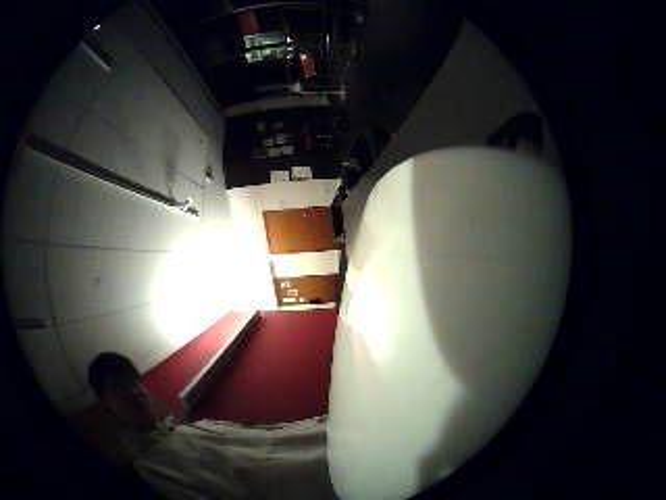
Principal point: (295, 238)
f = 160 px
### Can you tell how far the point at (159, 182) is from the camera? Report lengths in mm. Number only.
1842

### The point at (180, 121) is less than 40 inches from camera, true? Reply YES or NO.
NO

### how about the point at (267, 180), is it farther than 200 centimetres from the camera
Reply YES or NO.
YES

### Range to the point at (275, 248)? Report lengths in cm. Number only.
442.9

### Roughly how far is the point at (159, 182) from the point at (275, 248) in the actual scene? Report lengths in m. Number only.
3.177

